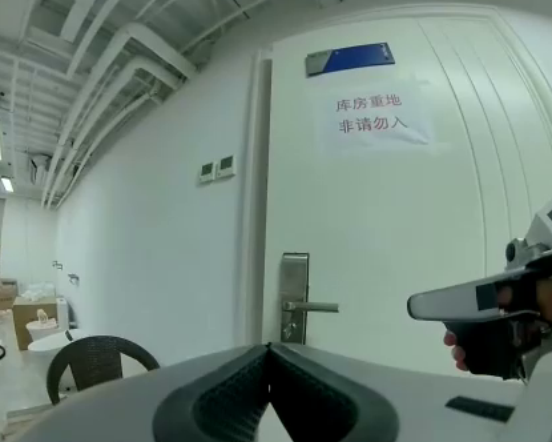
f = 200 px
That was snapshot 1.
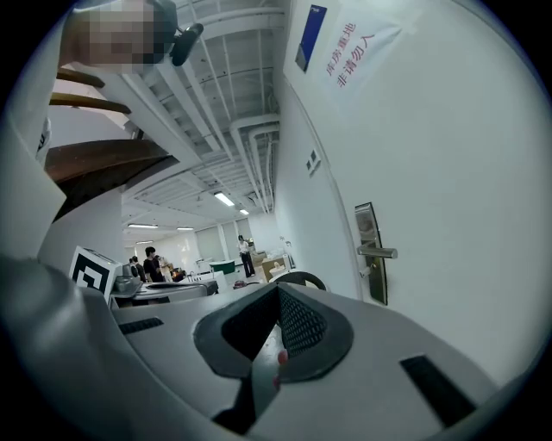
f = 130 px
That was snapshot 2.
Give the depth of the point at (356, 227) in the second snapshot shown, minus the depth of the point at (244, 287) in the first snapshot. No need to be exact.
-24 centimeters
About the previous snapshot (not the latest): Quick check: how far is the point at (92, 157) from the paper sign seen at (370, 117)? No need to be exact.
about 311 centimeters
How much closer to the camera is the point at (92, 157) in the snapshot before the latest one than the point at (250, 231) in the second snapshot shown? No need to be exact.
294 centimeters
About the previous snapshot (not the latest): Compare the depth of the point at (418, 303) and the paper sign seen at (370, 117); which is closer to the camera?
the point at (418, 303)
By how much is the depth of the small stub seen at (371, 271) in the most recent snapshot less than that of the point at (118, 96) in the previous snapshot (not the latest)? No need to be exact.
100 centimeters
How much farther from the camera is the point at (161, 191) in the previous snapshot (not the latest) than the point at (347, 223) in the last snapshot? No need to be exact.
48 centimeters
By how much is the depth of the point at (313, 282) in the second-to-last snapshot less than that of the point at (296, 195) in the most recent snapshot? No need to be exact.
95 centimeters
